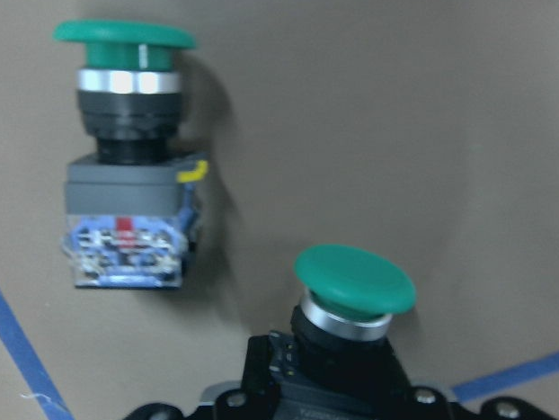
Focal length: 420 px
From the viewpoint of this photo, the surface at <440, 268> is 16.4 centimeters away.
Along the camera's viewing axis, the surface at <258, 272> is 16.3 centimeters out.
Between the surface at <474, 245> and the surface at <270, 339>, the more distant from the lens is the surface at <474, 245>.
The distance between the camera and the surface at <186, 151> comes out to 15.0 centimeters.
